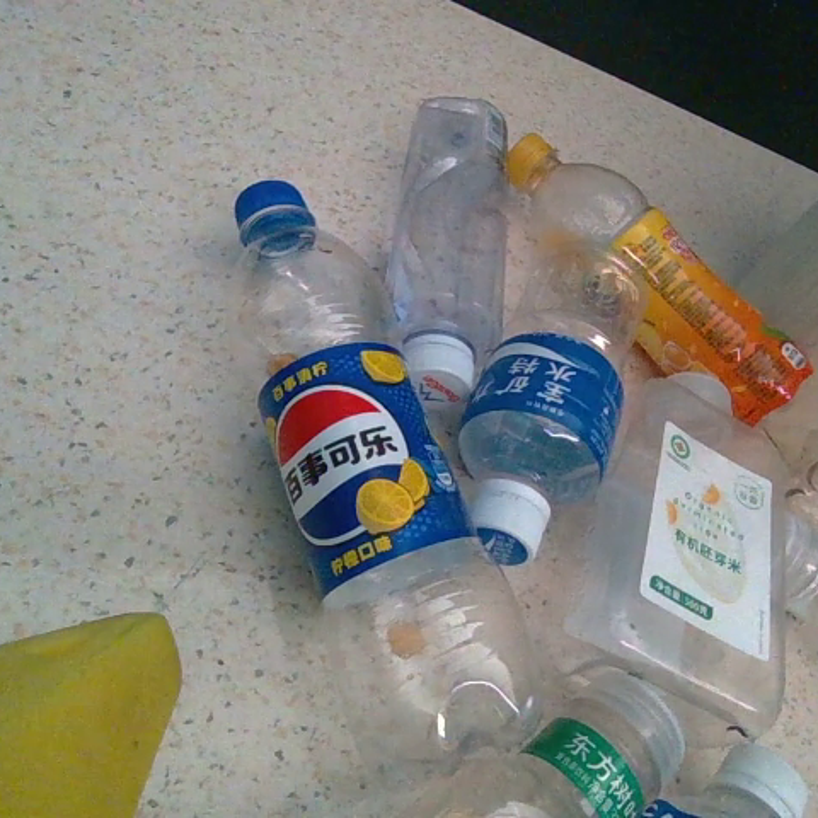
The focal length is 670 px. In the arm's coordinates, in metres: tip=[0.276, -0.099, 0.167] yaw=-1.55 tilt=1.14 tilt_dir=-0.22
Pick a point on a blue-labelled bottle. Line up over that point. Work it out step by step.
Blue-labelled bottle: pixel (430, 646)
Going straight down, the gripper lands at: (277, 769)
Error right in the picture ≈ 0.030 m
Error up in the picture ≈ 0.030 m
Picture right, in the arm's axes = (cos(yaw), sin(yaw)) = (cos(-1.55), sin(-1.55)) = (0.021, -1.000)
Picture up, in the arm's axes = (-sin(yaw), cos(yaw)) = (1.000, 0.021)
Move = error right · picture right + error up · picture up = 0.030 · (0.021, -1.000) + 0.030 · (1.000, 0.021) = (0.031, -0.029) m
New position = tip + move = (0.276, -0.099) + (0.031, -0.029) = (0.307, -0.128) m
Length of the move = √(0.031² + (-0.029)²) = 0.042 m
Lined up already (within 0.02 m)? 0.042 ≥ 0.02, so no
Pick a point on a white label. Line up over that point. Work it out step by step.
White label: pixel (709, 529)
Going straight down, the gripper lands at: (277, 769)
Error right in the picture ≈ 0.147 m
Error up in the picture ≈ 0.092 m
Picture right, in the arm's axes = (cos(yaw), sin(yaw)) = (cos(-1.55), sin(-1.55)) = (0.021, -1.000)
Picture up, in the arm's axes = (-sin(yaw), cos(yaw)) = (1.000, 0.021)
Move = error right · picture right + error up · picture up = 0.147 · (0.021, -1.000) + 0.092 · (1.000, 0.021) = (0.095, -0.145) m
New position = tip + move = (0.276, -0.099) + (0.095, -0.145) = (0.371, -0.244) m
Length of the move = √(0.095² + (-0.145)²) = 0.173 m
Lined up already (within 0.02 m)? 0.173 ≥ 0.02, so no
